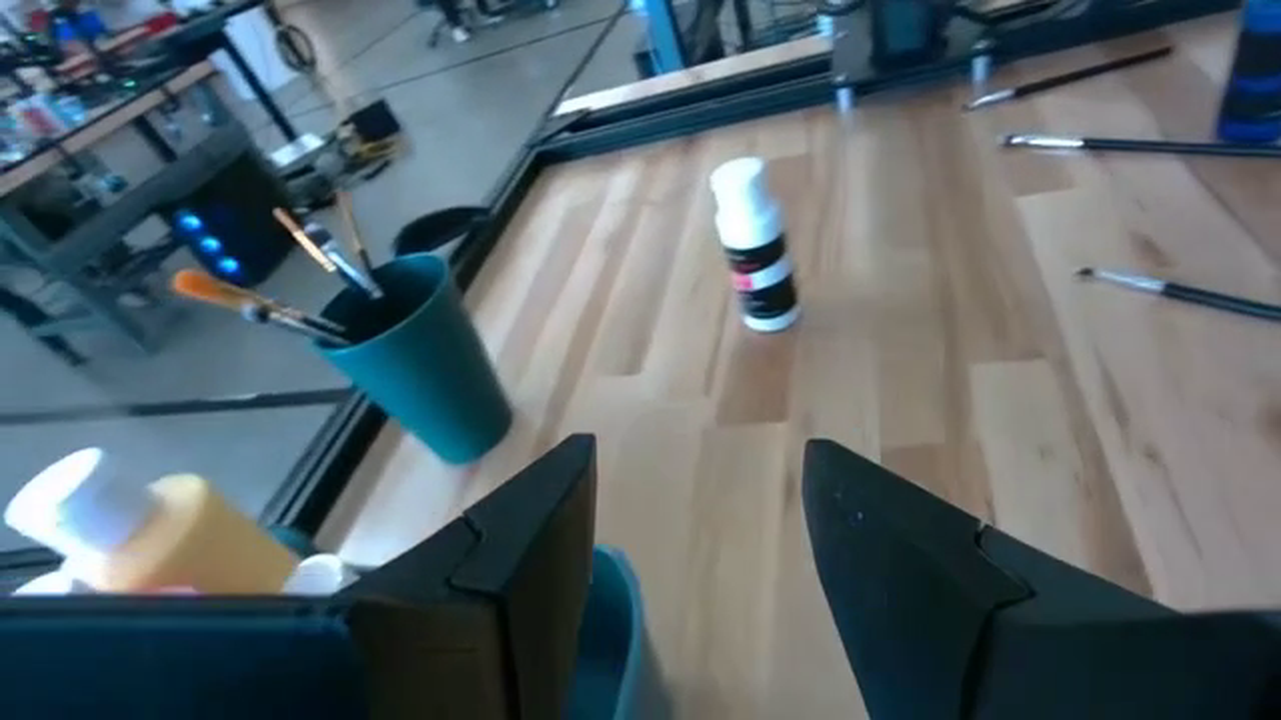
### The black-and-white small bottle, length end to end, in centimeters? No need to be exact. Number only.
10

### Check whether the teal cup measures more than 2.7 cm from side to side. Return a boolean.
True

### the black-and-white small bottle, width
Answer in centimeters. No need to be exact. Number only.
3

